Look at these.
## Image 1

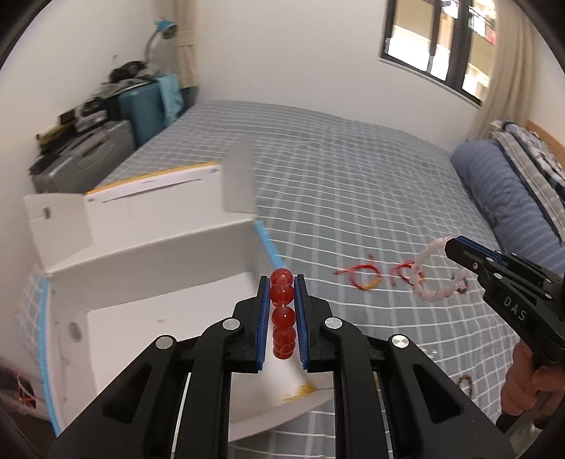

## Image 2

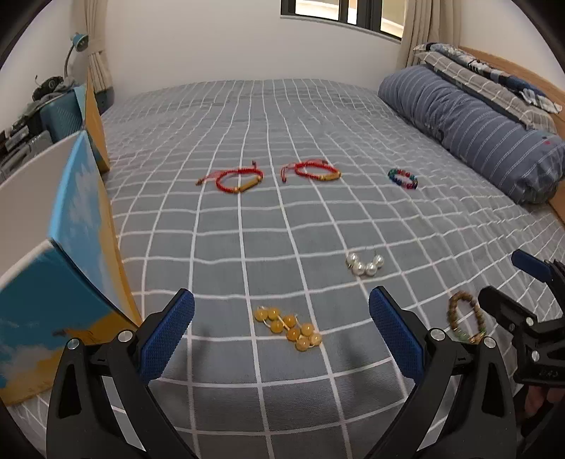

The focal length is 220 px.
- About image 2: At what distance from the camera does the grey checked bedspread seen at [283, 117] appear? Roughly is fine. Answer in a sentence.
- It's 593 millimetres away.
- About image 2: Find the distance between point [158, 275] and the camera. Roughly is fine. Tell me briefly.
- 174 millimetres.
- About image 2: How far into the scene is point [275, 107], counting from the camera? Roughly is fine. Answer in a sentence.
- It's about 677 millimetres away.
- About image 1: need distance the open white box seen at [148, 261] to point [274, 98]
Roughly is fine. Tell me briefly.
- About 1089 millimetres.
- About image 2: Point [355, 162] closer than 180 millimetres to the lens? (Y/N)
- N
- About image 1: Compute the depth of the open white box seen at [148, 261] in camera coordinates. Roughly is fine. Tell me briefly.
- 251 millimetres, roughly.
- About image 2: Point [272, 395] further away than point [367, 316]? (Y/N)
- N
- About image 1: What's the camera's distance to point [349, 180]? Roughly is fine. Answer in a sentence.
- The camera is 665 millimetres from point [349, 180].
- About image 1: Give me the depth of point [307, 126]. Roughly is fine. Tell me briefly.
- Approximately 907 millimetres.
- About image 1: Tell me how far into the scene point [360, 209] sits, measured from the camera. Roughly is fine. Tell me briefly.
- Estimated at 554 millimetres.
